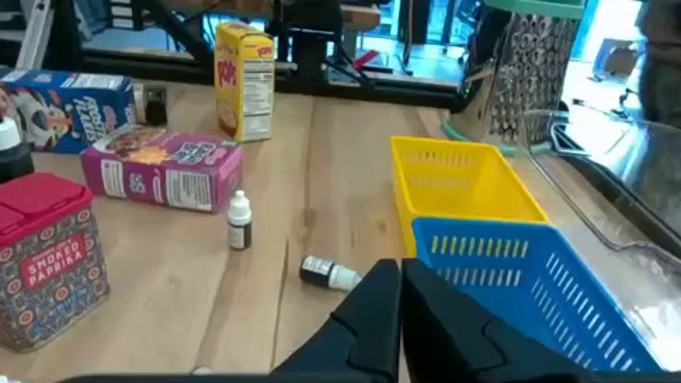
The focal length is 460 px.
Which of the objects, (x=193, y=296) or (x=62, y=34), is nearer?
(x=193, y=296)

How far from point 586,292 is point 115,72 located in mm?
717

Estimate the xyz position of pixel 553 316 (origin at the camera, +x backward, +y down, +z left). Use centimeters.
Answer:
(-31.4, 9.0, -15.3)

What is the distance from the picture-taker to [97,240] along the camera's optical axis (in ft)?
0.946

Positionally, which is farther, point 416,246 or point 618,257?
point 618,257

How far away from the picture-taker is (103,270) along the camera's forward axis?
0.980 ft

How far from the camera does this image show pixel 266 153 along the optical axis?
21.06 inches

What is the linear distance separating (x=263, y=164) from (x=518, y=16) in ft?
1.138

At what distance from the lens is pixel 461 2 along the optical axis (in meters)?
3.516

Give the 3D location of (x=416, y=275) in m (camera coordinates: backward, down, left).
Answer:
(-0.092, 0.017, -0.016)

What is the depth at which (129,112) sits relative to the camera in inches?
18.74

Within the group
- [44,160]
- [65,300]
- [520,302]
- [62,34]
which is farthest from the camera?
[62,34]

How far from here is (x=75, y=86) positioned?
1.476ft

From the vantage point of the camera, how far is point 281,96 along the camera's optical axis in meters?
0.724

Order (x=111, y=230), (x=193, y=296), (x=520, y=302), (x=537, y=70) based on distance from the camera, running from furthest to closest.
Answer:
(x=537, y=70)
(x=111, y=230)
(x=520, y=302)
(x=193, y=296)

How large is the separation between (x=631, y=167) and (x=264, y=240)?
0.481 meters

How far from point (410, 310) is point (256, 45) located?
1.522 feet

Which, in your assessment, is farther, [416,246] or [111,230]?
[111,230]

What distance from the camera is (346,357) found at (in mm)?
61

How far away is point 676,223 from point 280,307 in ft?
1.408

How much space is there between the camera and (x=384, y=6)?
583mm

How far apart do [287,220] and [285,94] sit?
1.209ft

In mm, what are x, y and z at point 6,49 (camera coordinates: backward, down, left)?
(-729, -217, 512)
